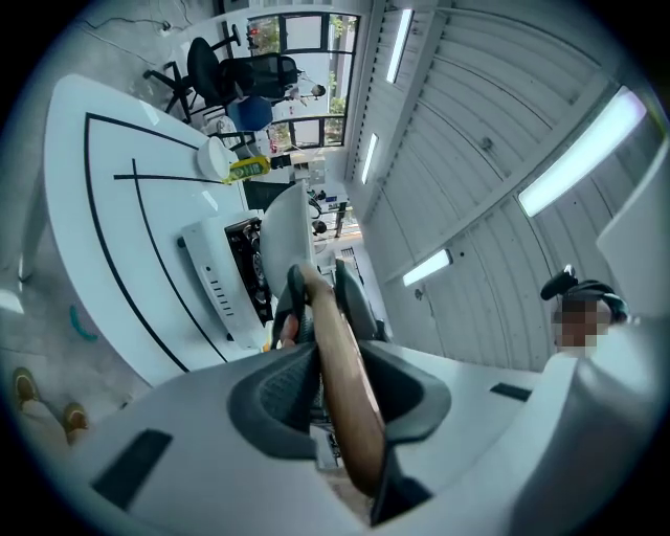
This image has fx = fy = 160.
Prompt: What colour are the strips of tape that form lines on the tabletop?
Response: Black

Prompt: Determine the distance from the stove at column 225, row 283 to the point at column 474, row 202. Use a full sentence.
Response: Measured point to point, the stove at column 225, row 283 and the point at column 474, row 202 are 2.25 metres apart.

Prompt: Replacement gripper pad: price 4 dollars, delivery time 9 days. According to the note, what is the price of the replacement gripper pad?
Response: The replacement gripper pad costs 4 dollars.

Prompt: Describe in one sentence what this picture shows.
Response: A fisheye view, turned on its side, shows a gripper holding a brown handle near a stove on a white table, in a room with large windows and ceiling lights.

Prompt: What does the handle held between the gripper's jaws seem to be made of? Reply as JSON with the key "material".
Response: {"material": "wood"}

